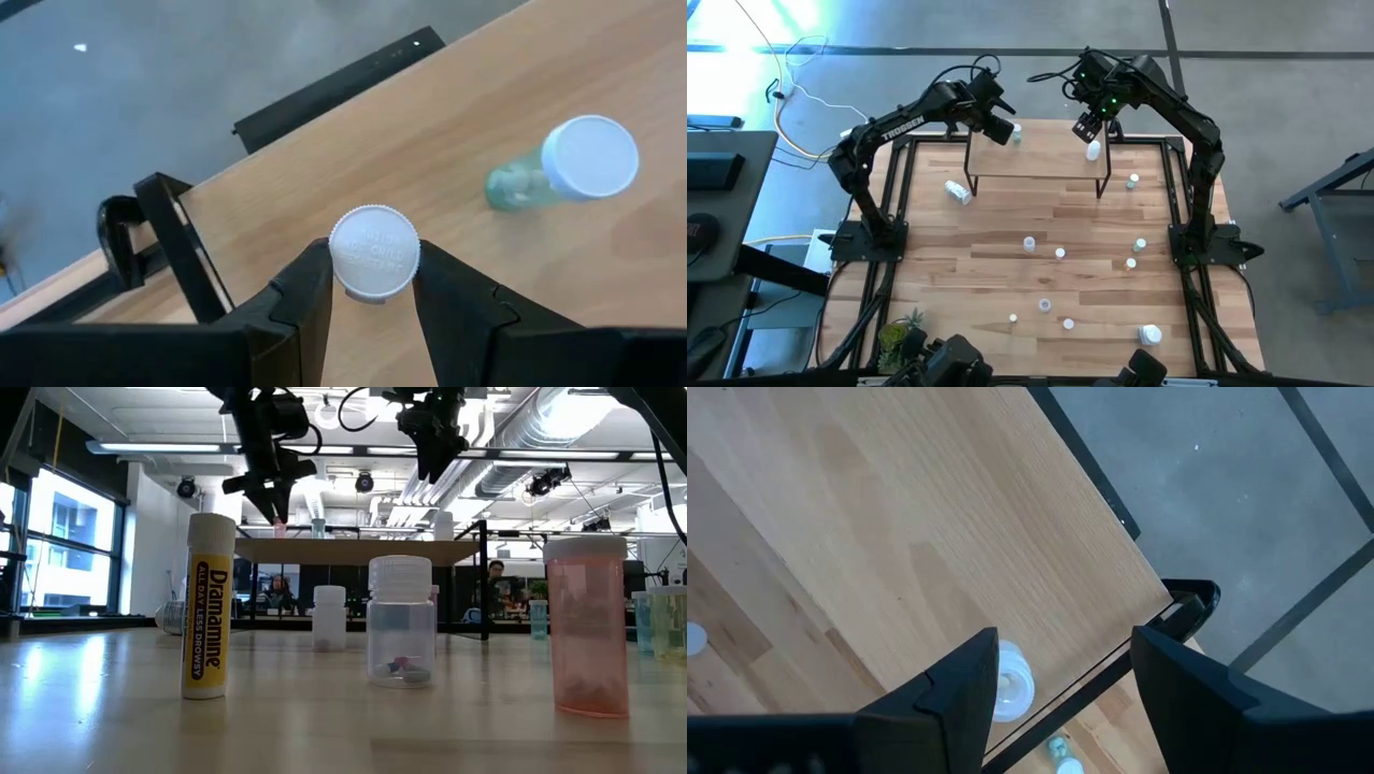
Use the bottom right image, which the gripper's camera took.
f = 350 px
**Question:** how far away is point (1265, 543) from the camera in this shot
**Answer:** Depth: 135 centimetres.

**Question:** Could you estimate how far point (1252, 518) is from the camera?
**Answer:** About 134 centimetres from the camera.

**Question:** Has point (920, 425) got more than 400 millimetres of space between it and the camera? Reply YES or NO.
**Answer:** NO.

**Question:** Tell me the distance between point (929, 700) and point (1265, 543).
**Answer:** It comes to 159 centimetres.

